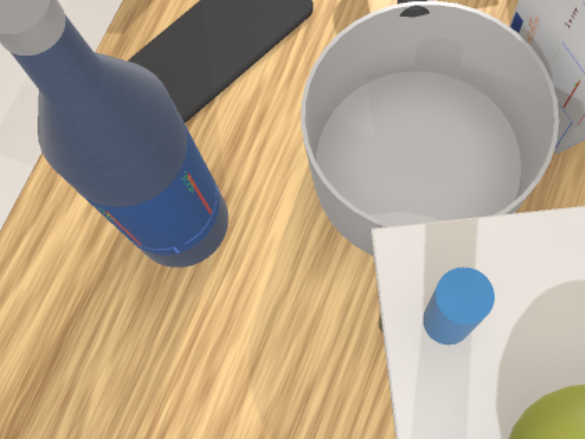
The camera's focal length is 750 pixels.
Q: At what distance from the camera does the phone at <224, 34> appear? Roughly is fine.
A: Around 63 cm.
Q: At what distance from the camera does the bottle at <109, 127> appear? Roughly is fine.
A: Around 37 cm.
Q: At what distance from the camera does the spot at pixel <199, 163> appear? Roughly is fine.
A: Around 48 cm.
